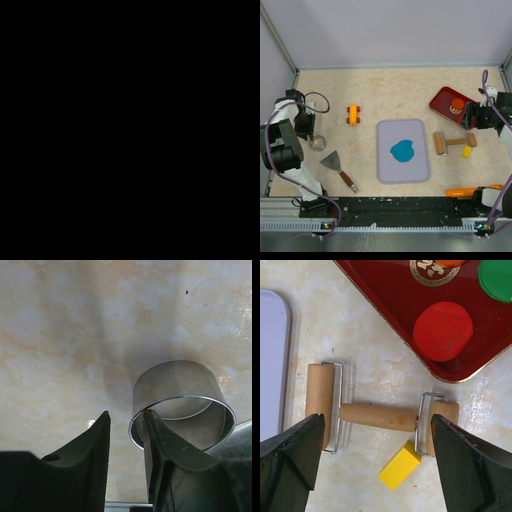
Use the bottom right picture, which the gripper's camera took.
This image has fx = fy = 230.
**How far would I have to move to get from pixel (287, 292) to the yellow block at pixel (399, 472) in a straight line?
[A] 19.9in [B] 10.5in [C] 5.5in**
B

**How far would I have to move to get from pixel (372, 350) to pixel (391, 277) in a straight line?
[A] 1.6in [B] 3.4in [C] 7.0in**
B

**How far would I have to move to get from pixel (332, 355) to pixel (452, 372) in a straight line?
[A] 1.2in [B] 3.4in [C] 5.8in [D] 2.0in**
C

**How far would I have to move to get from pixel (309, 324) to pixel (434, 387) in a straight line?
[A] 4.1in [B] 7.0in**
B

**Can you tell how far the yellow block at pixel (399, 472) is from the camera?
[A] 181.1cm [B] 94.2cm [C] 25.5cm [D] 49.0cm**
C

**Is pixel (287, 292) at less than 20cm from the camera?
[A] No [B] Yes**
A

